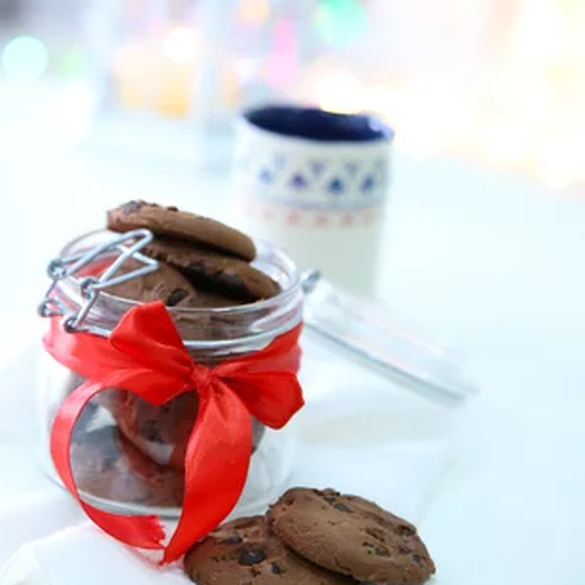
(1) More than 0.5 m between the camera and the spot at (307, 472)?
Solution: Yes
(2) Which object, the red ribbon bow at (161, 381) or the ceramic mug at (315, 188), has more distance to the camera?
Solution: The ceramic mug is further.
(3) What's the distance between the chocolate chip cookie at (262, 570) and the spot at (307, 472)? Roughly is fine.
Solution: Around 0.10 m.
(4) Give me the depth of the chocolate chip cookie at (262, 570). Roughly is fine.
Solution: That's 0.77 m.
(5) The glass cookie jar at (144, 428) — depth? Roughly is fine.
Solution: Roughly 0.82 m from the viewpoint.
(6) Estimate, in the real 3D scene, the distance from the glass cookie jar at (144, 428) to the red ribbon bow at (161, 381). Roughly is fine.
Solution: Just about 0.03 m.
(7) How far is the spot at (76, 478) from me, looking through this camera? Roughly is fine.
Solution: 0.82 m, roughly.
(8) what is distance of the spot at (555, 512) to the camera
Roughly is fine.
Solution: Close to 0.87 m.
